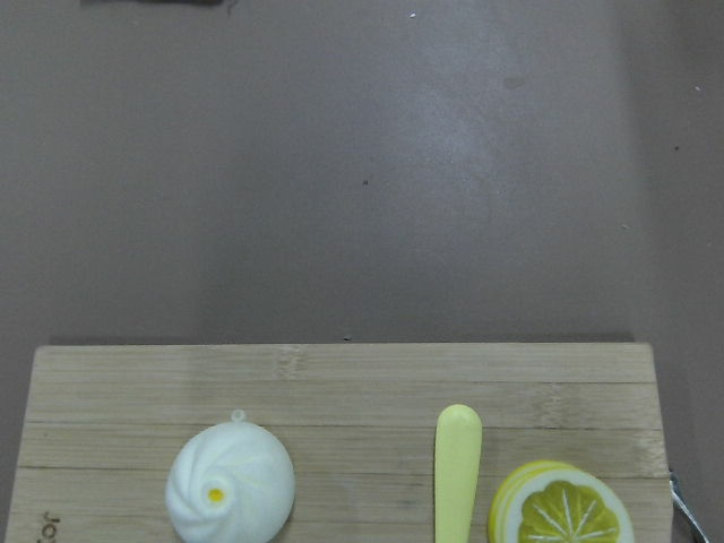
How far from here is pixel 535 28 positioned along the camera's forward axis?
338 mm

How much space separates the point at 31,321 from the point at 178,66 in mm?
188

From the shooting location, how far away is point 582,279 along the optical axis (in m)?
0.293

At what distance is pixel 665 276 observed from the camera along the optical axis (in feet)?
0.951

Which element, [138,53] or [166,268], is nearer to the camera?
[166,268]

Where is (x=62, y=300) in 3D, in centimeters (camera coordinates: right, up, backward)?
(-18.1, -1.8, -31.4)

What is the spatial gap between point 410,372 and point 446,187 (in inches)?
4.51

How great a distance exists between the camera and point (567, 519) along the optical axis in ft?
0.764

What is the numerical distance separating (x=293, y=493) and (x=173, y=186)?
19.7 cm

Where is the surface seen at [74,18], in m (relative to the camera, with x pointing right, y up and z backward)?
(-0.204, 0.178, -0.368)

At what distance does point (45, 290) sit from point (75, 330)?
3.4 cm

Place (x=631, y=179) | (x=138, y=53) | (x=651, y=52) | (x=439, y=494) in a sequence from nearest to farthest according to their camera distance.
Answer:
(x=439, y=494) < (x=631, y=179) < (x=651, y=52) < (x=138, y=53)

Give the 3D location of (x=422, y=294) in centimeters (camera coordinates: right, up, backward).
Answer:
(3.4, -1.4, -29.8)

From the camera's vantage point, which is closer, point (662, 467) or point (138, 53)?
point (662, 467)

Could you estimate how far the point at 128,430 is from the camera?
0.900 feet

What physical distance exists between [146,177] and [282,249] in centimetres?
10.2

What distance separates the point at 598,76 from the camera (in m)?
0.325

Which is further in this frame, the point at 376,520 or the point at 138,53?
the point at 138,53

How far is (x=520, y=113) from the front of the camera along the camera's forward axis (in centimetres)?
32.3

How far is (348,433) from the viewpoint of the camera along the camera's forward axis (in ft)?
0.870

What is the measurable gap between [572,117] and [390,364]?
18.9 cm

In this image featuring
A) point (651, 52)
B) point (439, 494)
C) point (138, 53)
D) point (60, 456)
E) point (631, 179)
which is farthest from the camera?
point (138, 53)

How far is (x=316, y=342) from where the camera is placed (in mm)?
295
